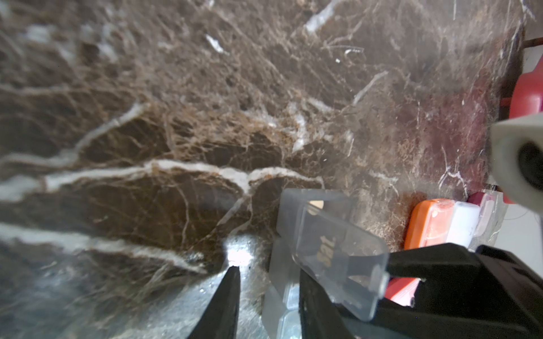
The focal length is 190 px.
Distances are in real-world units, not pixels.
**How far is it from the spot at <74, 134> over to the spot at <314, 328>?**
approximately 10.2 centimeters

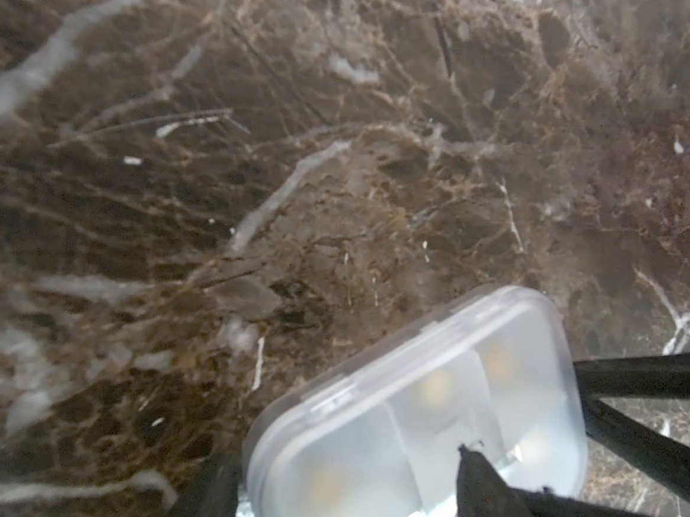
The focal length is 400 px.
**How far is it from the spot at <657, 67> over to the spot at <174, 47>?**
approximately 18.8 centimeters

